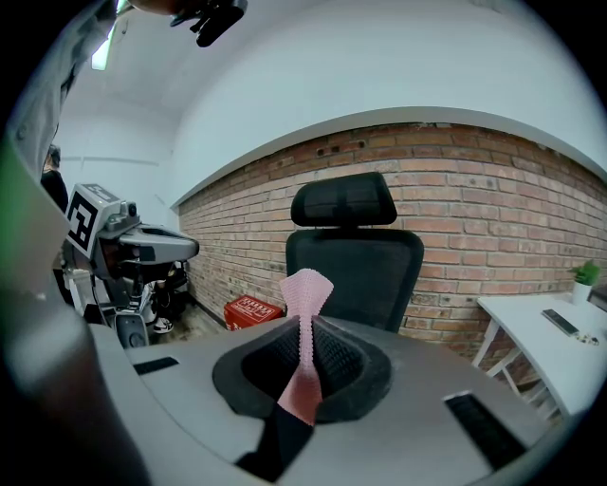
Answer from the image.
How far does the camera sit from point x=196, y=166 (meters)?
roughly 1.056m

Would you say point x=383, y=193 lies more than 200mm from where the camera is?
yep

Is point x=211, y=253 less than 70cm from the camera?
nope

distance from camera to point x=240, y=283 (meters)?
roughly 1.037m

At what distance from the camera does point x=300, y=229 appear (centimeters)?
roughly 73.9cm

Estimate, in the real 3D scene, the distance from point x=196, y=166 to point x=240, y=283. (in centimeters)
roughly 115.1cm

